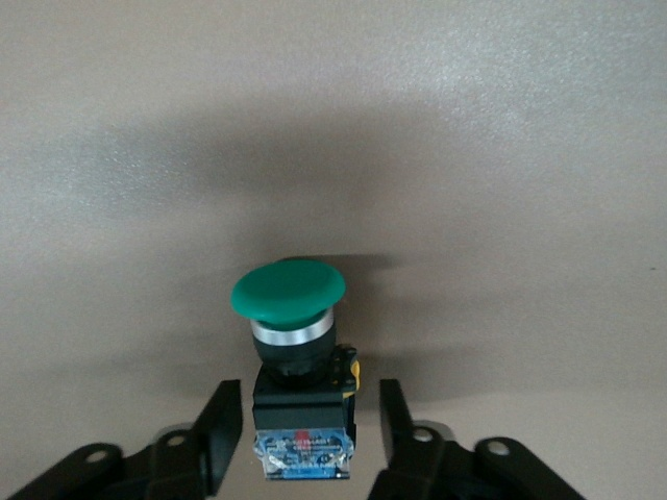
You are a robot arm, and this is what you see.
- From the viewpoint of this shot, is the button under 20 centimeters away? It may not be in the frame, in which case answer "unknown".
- Yes
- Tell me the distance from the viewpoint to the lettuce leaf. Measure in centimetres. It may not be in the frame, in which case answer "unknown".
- unknown
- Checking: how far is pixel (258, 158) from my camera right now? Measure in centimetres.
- 14.9 centimeters
